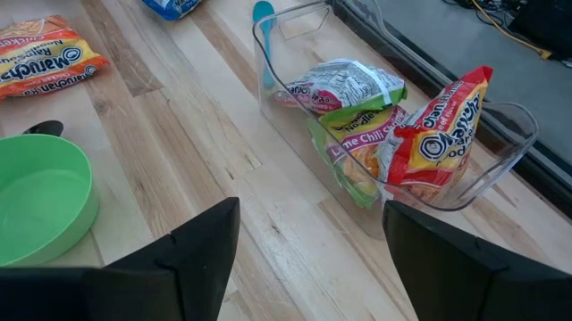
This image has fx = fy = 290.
> Find the distance between point 153,144 and the camera.
Approximately 12.8in.
> depth from camera for point 540,238
Roughly 12.6in from the viewpoint.
> Next: point 48,279 or point 64,77, which is closer to the camera?
Looks like point 48,279.
> Depth of point 137,193 from the viewer?
Looks like 11.5in.
> Compute the norm of the vector from point 540,238 to point 137,193.
Straight line: 17.2in.
> Distance between point 48,279 and point 35,198 please
Close to 12.5in.
> which of point 219,25 and point 35,198 does the camera see from farther away
Point 219,25 is farther.
